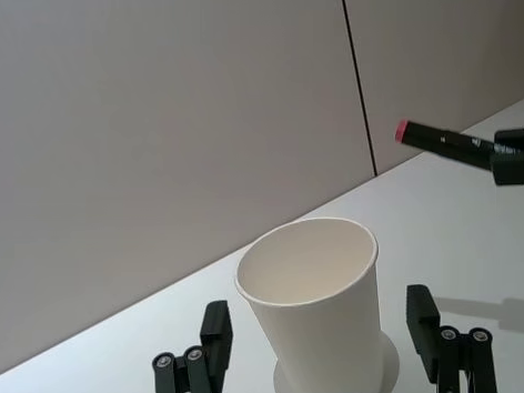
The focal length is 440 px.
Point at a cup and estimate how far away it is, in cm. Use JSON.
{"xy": [310, 281], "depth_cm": 30.4}
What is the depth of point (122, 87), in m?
0.40
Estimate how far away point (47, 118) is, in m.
0.37
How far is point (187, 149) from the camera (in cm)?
44.4
